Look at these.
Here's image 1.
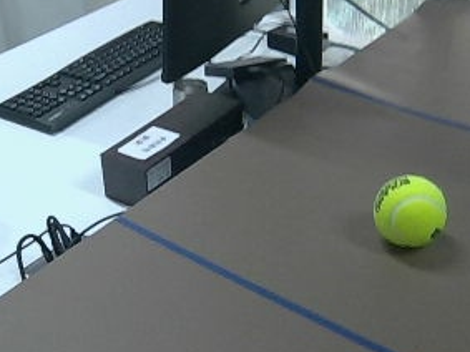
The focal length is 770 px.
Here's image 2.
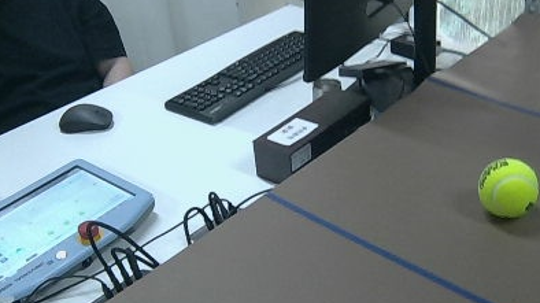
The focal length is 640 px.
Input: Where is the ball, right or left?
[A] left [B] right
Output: B
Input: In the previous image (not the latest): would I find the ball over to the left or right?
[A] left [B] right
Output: B
